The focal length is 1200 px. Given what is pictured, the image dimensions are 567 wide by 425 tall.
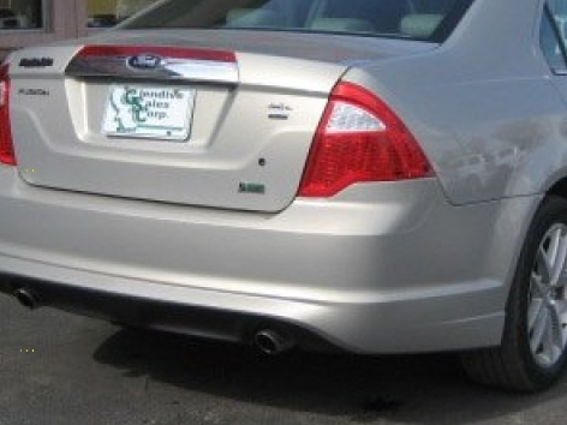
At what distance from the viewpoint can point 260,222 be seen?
390cm

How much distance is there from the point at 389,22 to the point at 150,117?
1037 millimetres

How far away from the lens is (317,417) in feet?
14.4

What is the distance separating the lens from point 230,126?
3973mm

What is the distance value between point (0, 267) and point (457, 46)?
1866mm

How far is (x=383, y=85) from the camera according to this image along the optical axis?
3.86 meters

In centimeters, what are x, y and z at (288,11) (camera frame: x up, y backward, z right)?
(81, -482, 2)

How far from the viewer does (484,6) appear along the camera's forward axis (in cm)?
458

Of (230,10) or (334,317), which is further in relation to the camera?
(230,10)

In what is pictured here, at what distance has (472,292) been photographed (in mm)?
4110

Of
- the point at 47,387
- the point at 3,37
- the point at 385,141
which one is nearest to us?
the point at 385,141

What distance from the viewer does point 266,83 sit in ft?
12.9

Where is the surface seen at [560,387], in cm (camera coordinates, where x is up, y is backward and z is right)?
(-70, -471, 111)

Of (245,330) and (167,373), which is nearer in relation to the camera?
(245,330)

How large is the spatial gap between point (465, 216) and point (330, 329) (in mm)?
622

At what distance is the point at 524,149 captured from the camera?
433cm

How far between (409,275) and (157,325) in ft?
2.93

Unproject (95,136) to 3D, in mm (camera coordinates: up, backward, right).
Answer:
(268, -4287, -657)

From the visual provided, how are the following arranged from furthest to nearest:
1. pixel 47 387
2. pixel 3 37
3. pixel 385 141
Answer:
1. pixel 3 37
2. pixel 47 387
3. pixel 385 141

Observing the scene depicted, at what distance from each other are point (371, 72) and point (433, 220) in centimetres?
53

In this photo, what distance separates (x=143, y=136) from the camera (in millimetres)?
4168

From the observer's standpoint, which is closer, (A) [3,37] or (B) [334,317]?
(B) [334,317]

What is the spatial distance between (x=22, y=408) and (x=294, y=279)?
4.26 feet
